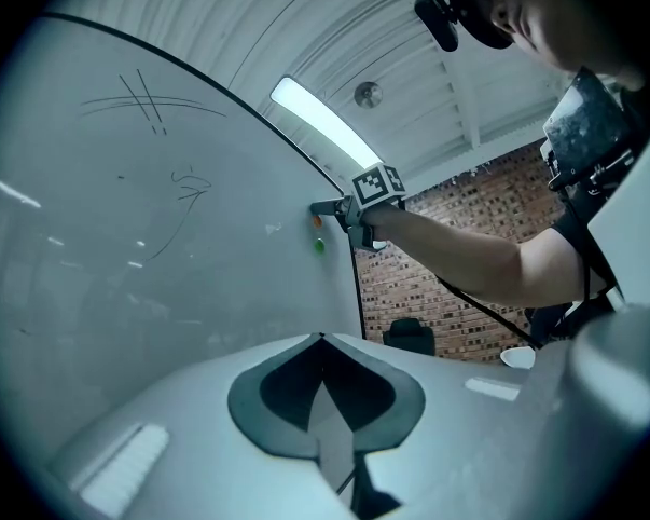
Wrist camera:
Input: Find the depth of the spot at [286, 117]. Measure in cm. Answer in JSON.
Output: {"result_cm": 118.0}
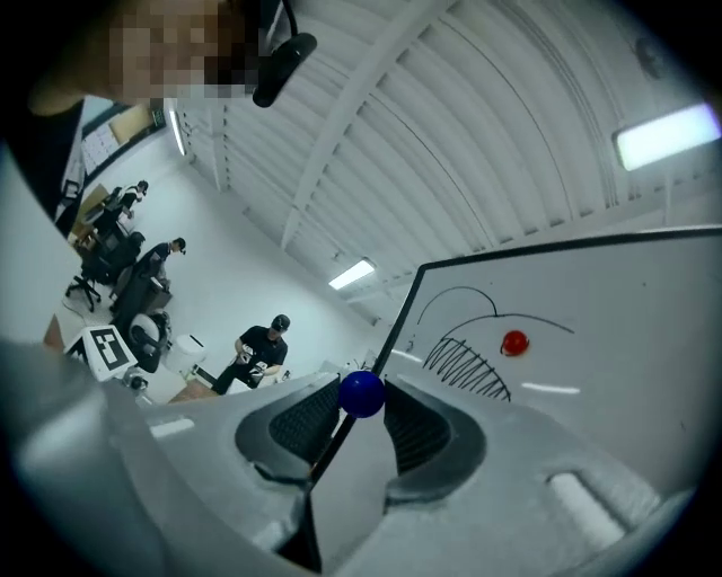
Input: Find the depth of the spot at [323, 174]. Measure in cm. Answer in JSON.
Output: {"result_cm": 164.4}
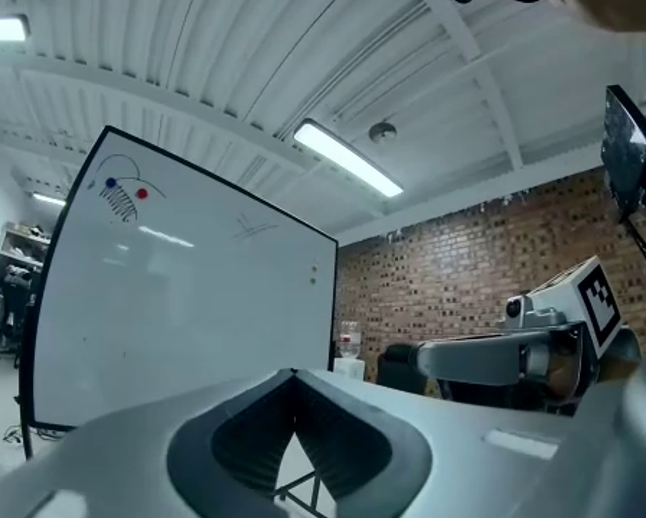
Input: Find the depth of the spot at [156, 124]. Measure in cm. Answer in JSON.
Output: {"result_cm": 163.1}
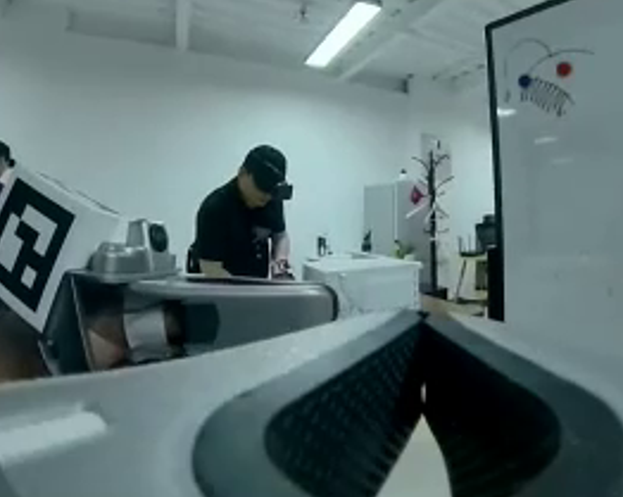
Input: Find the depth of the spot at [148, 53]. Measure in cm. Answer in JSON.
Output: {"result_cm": 313.1}
